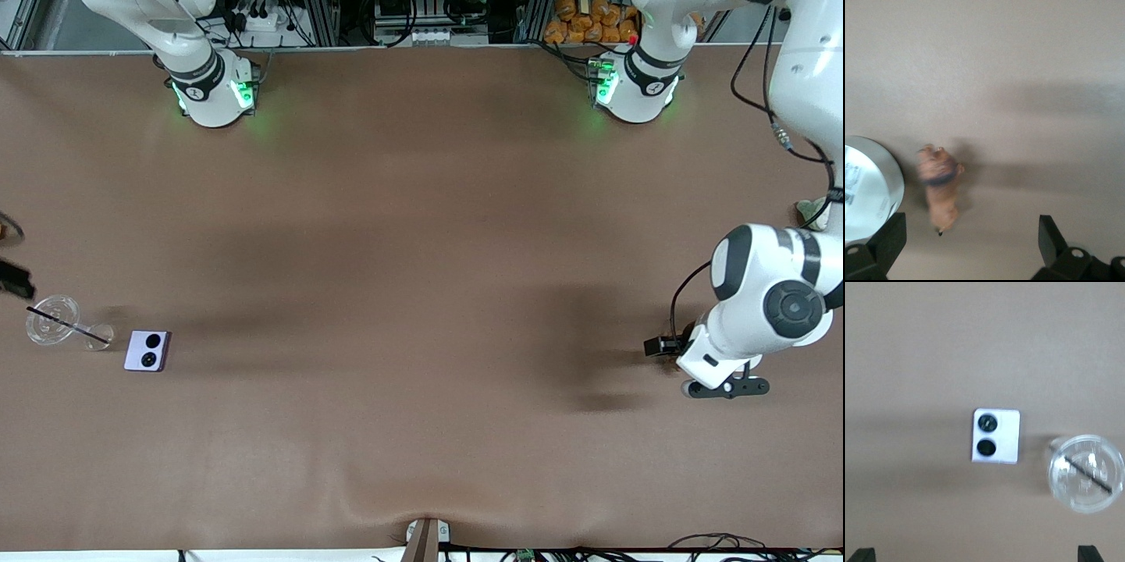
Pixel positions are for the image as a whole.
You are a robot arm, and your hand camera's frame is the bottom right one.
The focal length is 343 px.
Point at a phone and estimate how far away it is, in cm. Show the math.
Location: (995, 437)
Edges: (994, 462), (997, 409)
Span in the image = √((997 − 994)² + (462 − 409)²) = 53 px
True span ≈ 8.7 cm
Distance from the camera = focal length × true span ÷ span in the image = 343 × 8.7 ÷ 53 = 56.3 cm
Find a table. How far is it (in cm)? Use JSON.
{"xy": [849, 321], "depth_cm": 53.9}
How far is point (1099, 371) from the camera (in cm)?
56.1
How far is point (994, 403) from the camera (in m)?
0.561
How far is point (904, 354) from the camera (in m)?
0.547
